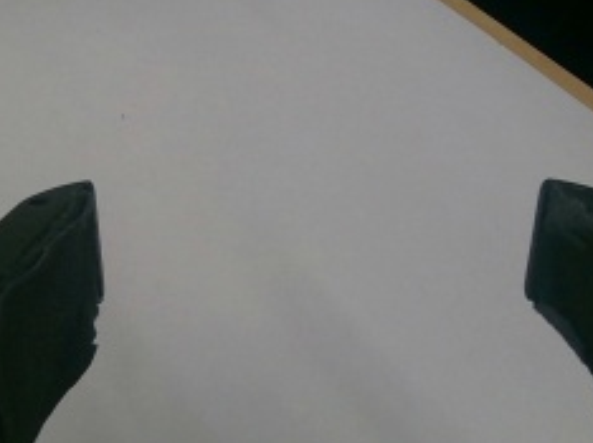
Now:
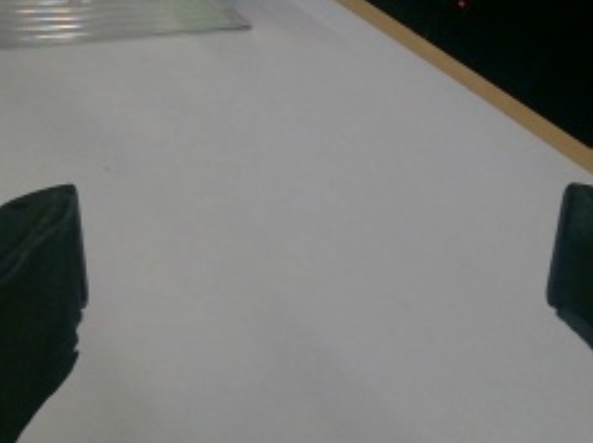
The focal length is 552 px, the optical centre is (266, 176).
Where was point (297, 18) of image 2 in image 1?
out of view
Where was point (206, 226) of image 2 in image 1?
[229, 181]
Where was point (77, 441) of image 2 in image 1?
[97, 408]
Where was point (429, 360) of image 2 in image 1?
[462, 327]
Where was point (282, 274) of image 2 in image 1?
[309, 234]
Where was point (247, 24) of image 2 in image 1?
out of view
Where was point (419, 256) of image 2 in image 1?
[450, 218]
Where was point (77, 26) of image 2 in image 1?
out of view
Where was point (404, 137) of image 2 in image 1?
[433, 92]
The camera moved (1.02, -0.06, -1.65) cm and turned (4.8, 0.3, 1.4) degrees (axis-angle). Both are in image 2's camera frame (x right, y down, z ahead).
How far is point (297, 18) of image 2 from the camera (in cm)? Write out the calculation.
In image 1: out of view, so can't triangulate
Depth: about 46.4 cm
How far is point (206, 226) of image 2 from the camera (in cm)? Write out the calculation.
In image 1: (229, 181)
Lens distortion: small
With the camera's turn undone = (229, 181) rotated by (-4.8, -0.3, -1.4) degrees = (227, 228)
Parallax in x = 227 - 206 = 21 px
Pixels from centre = 227 - 266 = -39 px
Depth = (focal length * move right - pixels from centre * move ahead) / parallax = (552 * 1.02 - (-39) * (-1.65)) / 21 = (563.04 - 64.35) / 21 = 498.69 / 21 = 23.7 cm
